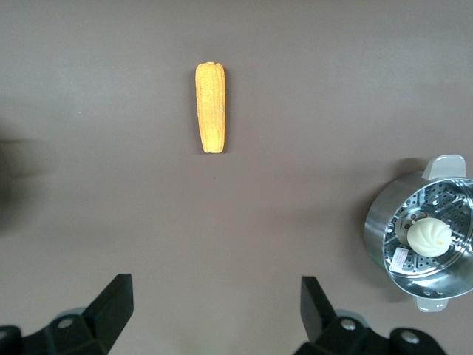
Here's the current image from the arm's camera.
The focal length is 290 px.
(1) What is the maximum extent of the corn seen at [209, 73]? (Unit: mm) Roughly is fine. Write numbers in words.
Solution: one hundred fifty-one millimetres
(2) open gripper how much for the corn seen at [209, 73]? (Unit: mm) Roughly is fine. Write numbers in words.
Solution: forty-eight millimetres
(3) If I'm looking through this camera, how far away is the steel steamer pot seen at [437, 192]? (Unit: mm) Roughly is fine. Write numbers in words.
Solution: five hundred sixty-nine millimetres
